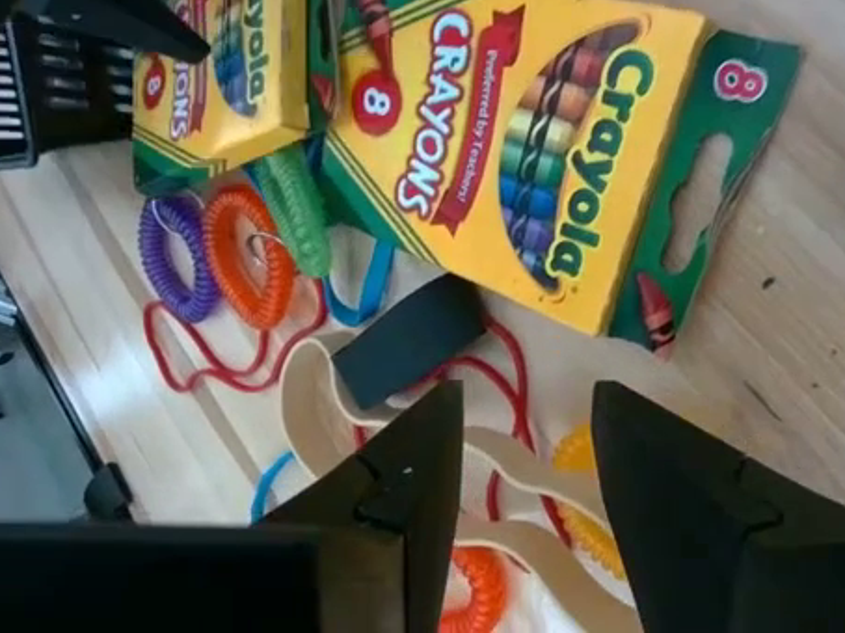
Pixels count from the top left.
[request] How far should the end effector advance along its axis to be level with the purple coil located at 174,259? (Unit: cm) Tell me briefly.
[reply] Something like 15.7 centimetres.
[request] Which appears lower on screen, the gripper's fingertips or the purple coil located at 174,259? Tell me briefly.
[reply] The gripper's fingertips are lower in the shot.
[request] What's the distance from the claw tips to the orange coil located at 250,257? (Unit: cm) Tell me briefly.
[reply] Estimated at 15.4 centimetres.
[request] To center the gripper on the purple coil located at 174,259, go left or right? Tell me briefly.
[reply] Going by the photo, left.
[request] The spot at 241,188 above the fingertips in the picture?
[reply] Yes.
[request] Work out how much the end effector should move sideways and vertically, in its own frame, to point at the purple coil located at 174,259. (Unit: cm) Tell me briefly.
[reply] Move the gripper 14.1 centimetres left and 2.1 centimetres down.
